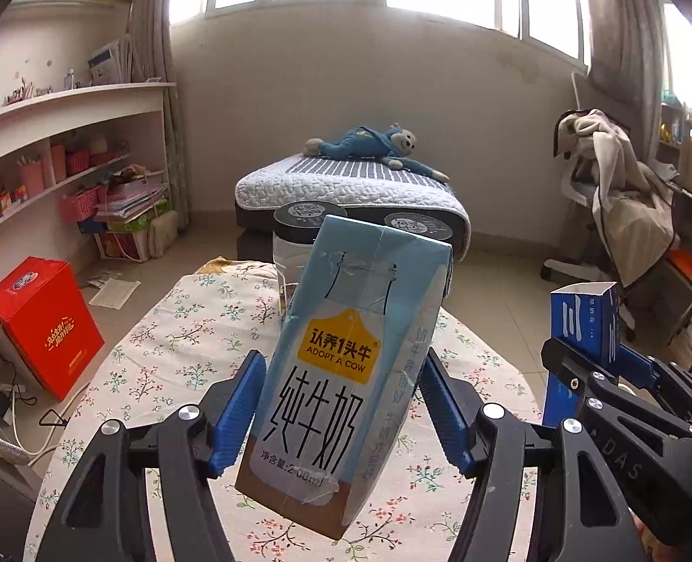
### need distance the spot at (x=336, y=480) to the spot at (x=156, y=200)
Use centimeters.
129.3 cm

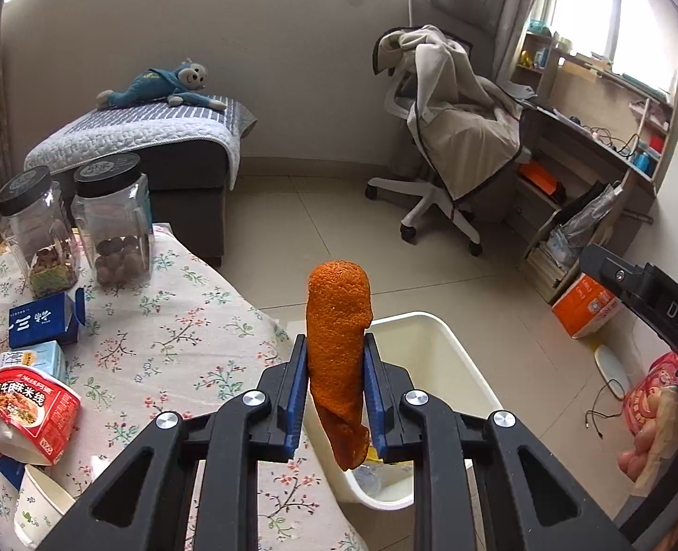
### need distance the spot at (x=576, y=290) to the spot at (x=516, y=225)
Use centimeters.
71.7 cm

